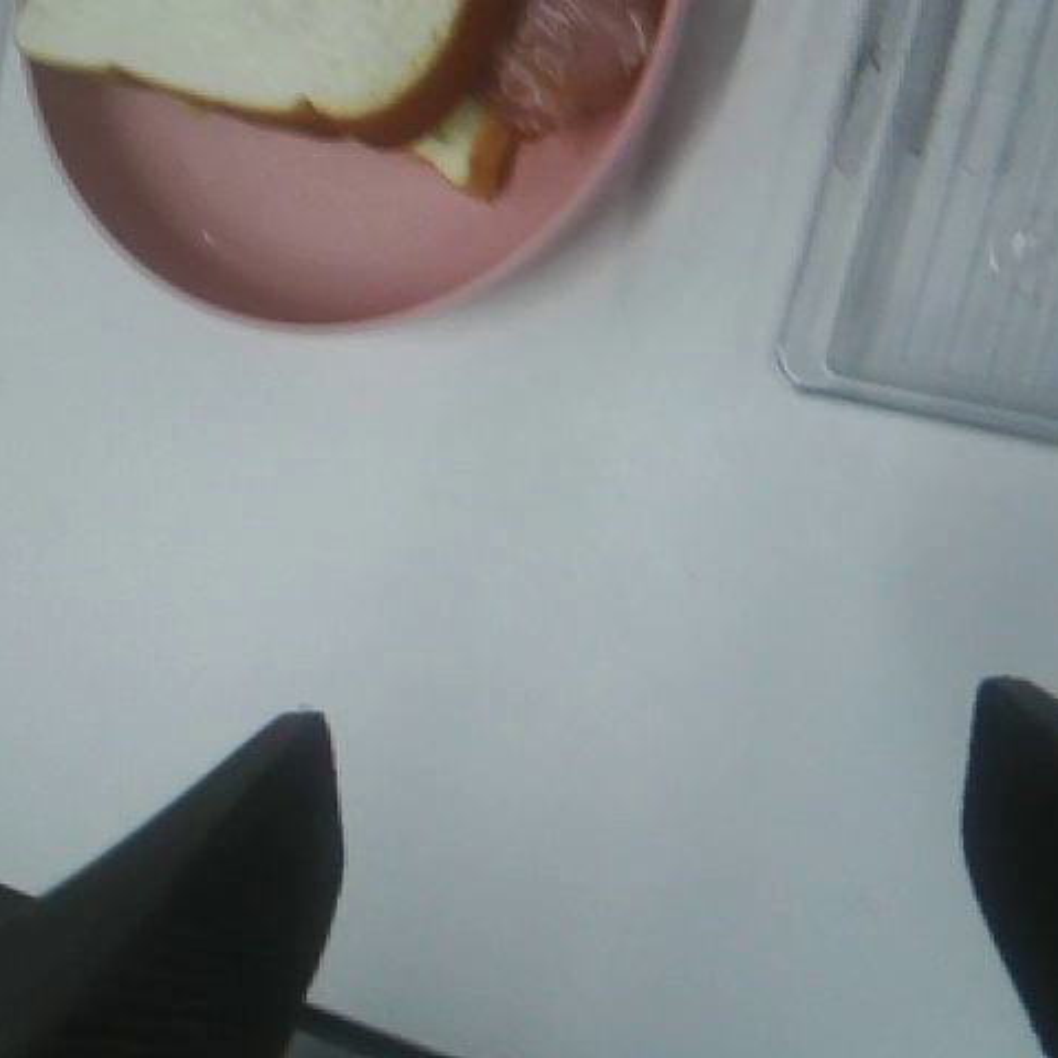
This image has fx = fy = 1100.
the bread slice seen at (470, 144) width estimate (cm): 2.4
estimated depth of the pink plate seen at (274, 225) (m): 0.341
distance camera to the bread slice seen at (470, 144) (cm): 30.0
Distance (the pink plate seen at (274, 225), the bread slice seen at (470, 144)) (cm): 7.9
